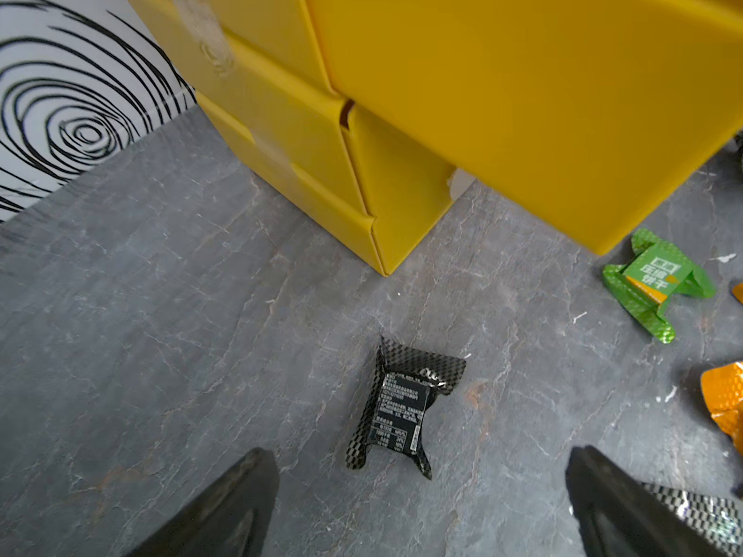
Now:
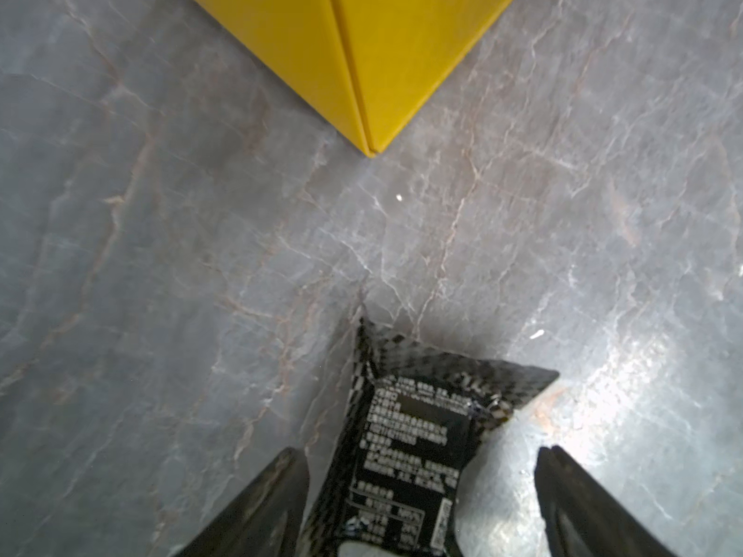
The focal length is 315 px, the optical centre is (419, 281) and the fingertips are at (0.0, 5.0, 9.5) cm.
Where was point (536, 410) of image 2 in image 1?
[469, 394]
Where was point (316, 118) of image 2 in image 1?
[361, 262]
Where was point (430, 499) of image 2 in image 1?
[410, 425]
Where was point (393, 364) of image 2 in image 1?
[393, 364]
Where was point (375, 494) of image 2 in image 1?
[384, 423]
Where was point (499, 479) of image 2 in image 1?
[450, 431]
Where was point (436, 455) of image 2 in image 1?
[412, 404]
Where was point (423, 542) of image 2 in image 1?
[406, 447]
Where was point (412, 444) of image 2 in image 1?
[401, 399]
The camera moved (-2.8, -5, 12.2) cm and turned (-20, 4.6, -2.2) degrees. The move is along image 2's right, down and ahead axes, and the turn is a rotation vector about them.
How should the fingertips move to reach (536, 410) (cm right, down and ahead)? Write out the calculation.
Same point in image 1: (469, 394)
Lens distortion: small
Corrected for the turn = (469, 394) rotated by (20, -4.6, 2.2) degrees = (439, 280)
Parallax in y = 280 - 410 = -130 px
Pixels from centre = 280 - 281 = -1 px
Depth = (focal length * move down - pixels from centre * move ahead) / parallax = (315 * (-5) - (-1) * 12.2) / (-130) = (-1575 - (-12.2)) / (-130) = -1562.8 / (-130) = 12.0 cm
Right of the camera: about 4.5 cm
Down from the camera: about 4.6 cm
From the fingertips = (right, down, depth) - fingertips = (4.5, 4.6, 12.0) - (0.0, 5.0, 9.5) = (4.5, -0.4, 2.5) cm
Would closing now pinch that exact spot? no
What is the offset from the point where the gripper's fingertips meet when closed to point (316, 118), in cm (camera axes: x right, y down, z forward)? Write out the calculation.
Same point in image 1: (361, 262)
Lens distortion: small, but non-square pixels can throw off triangulation
Depth: about 12.3 cm
Right of the camera: about -4.1 cm
Down from the camera: about -6.0 cm
From the fingertips = (right, down, depth) - fingertips = (-4.1, -6.0, 12.3) - (0.0, 5.0, 9.5) = (-4.1, -11.0, 2.8) cm
Would closing now pinch that exact spot? no
